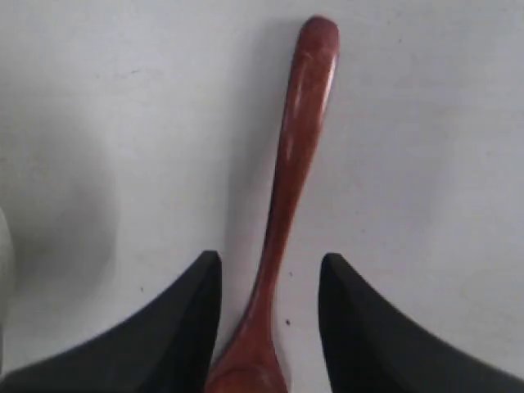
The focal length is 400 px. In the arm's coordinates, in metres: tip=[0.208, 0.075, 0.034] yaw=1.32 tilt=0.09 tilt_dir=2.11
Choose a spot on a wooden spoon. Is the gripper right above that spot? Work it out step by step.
Wooden spoon: at (299, 139)
Going straight down, the gripper lands at: (257, 236)
Error right in the picture ≈ 0.014 m
Error up in the picture ≈ 0.040 m
Picture right, in the arm's axes = (cos(yaw), sin(yaw)) = (cos(1.32), sin(1.32)) = (0.248, 0.969)
Picture up, in the arm's axes = (-sin(yaw), cos(yaw)) = (-0.969, 0.248)
Move = error right · picture right + error up · picture up = 0.014 · (0.248, 0.969) + 0.040 · (-0.969, 0.248) = (-0.035, 0.023) m
Goal = tip + move = (0.208, 0.075) + (-0.035, 0.023) = (0.173, 0.098) m
Length of the move = √((-0.035)² + 0.023²) = 0.042 m
Lined up (within 0.02 m)? 0.042 ≥ 0.02, so no
